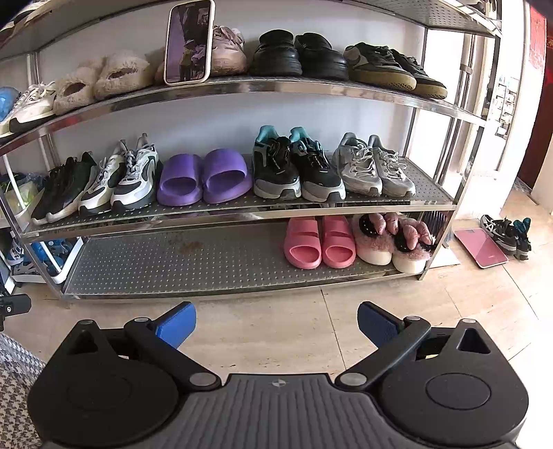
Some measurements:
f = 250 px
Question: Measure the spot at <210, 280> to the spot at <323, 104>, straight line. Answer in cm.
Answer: About 66.5 centimeters.

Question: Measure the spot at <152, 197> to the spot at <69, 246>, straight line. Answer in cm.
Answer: About 58.0 centimeters.

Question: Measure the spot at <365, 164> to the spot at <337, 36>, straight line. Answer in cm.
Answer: About 40.0 centimeters.

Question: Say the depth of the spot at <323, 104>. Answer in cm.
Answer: Looks like 75.0 centimeters.

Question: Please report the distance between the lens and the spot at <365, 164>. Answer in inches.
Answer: Roughly 24.8 inches from the viewpoint.

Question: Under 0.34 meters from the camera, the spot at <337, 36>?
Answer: no

